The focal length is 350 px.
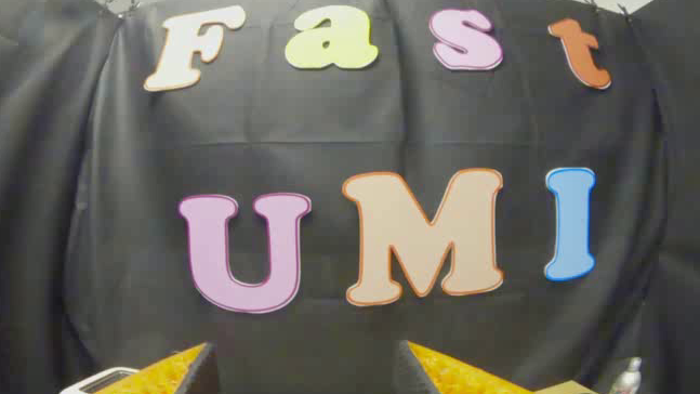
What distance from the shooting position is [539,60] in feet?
2.602

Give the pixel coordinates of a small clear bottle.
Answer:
(625,382)

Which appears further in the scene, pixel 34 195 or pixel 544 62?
pixel 544 62

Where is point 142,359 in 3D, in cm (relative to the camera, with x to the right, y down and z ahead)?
(-49.9, 46.2, 67.4)

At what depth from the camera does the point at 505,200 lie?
29.18 inches

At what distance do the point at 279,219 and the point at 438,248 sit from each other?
341mm

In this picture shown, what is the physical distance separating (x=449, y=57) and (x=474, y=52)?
0.077 meters

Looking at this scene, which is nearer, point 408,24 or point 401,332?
point 401,332

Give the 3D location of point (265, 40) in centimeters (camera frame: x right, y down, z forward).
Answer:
(-19.9, -45.0, 78.7)

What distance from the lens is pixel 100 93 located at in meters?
0.732

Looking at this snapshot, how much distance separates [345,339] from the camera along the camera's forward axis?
0.697 metres

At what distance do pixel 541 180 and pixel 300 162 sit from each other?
55.8 centimetres

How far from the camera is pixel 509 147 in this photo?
75.6 cm

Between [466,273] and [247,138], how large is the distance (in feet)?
1.921

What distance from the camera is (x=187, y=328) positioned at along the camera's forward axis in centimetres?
69.0

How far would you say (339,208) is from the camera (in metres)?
0.731

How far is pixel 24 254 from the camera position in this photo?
519 millimetres
